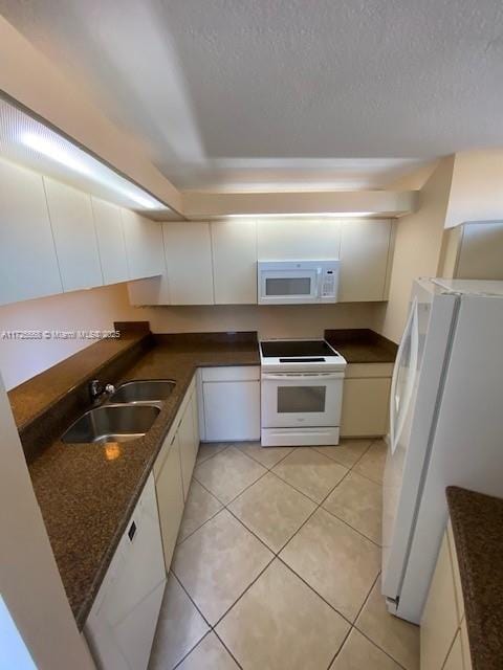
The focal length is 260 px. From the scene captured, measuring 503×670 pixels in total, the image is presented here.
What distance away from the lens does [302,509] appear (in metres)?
1.83

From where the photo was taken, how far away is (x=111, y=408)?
164cm

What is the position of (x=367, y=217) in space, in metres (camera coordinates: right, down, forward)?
(0.96, -0.97, 2.18)

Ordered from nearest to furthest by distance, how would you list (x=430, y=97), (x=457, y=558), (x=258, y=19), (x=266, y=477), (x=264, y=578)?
1. (x=258, y=19)
2. (x=457, y=558)
3. (x=430, y=97)
4. (x=264, y=578)
5. (x=266, y=477)

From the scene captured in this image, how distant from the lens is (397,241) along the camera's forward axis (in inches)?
87.1

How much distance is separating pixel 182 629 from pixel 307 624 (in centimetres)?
59

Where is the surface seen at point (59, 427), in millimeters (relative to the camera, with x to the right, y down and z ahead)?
(-982, 474, 1348)

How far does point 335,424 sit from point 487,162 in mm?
2083

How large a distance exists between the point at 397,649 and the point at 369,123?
2364 mm

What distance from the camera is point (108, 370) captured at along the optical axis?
1858mm

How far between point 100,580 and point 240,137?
182cm

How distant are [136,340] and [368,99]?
7.31 ft

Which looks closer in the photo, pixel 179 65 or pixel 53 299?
pixel 179 65

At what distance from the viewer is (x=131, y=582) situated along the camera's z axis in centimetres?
95

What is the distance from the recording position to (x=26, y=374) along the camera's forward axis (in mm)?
2514

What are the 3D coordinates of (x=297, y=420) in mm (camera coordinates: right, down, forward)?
(404, 756, 2336)

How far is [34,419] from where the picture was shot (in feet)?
3.84

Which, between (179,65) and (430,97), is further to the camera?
(430,97)

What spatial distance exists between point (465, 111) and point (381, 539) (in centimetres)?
227

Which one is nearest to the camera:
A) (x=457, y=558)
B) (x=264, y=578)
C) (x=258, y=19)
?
(x=258, y=19)

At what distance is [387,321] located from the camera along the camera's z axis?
2.44 meters

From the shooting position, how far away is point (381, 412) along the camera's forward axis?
7.73 ft
